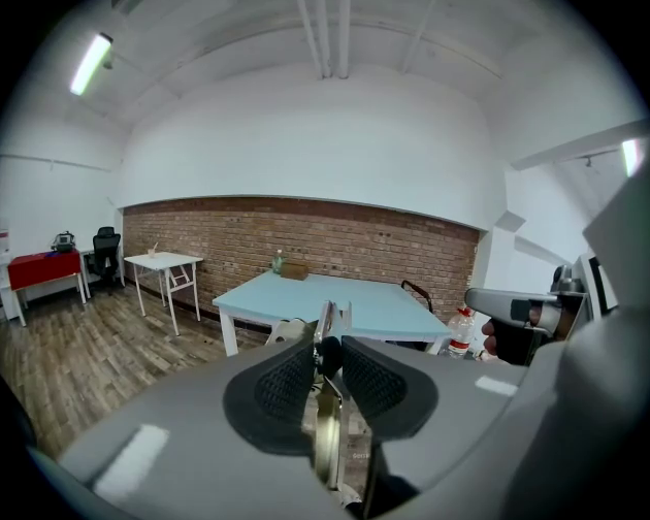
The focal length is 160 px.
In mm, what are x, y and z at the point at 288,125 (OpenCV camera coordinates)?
(-325, -1196, 1107)

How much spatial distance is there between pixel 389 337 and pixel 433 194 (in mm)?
1216

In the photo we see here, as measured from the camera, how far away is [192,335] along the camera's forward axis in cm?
123.1

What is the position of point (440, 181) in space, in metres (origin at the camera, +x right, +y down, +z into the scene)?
(1.000, -0.690, 1.087)

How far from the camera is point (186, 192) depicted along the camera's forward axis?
4.157ft

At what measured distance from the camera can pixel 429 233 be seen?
1291 millimetres

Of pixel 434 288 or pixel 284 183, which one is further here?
pixel 434 288

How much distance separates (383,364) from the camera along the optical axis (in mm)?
65

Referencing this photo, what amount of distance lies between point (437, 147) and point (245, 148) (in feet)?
5.785

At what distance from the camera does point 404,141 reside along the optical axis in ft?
3.473

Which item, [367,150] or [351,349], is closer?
[351,349]

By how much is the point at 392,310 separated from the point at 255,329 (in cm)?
146.8

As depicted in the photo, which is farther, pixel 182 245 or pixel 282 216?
pixel 182 245

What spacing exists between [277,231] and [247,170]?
625 millimetres

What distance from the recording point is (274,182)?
1.197m

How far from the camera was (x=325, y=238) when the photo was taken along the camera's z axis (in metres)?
1.370

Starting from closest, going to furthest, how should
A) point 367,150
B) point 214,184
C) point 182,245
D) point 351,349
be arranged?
point 351,349, point 367,150, point 214,184, point 182,245

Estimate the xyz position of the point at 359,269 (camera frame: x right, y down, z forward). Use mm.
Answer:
(313, 89, 1384)

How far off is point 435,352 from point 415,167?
135.2 centimetres

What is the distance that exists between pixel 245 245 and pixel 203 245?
0.564 m

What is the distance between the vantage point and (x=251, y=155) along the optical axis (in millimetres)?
1173

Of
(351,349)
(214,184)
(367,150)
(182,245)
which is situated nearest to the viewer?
(351,349)

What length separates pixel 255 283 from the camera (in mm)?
1003
